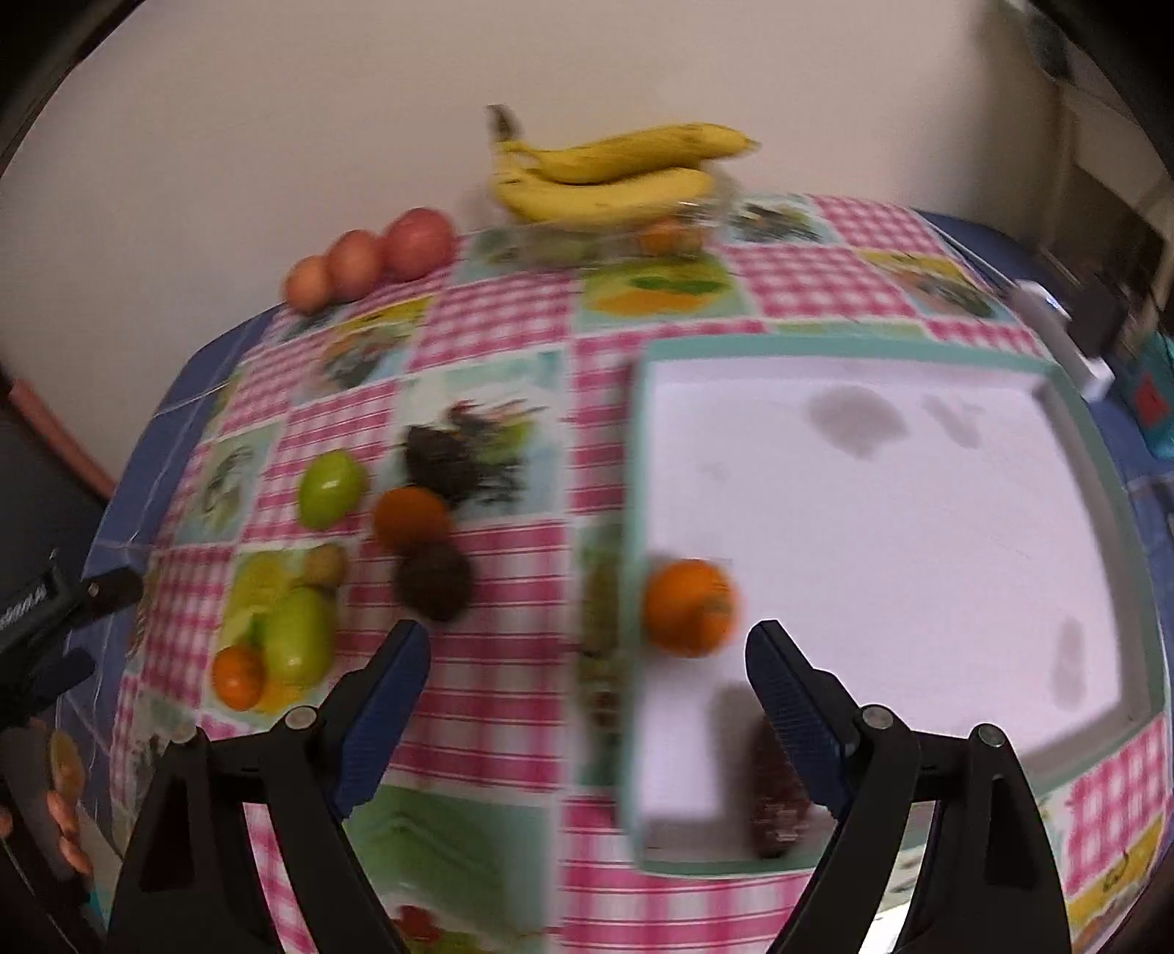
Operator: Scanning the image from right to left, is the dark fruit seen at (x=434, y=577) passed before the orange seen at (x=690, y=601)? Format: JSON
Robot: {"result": "no"}
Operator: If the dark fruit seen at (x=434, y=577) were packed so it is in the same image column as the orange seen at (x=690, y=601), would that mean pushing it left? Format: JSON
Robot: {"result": "no"}
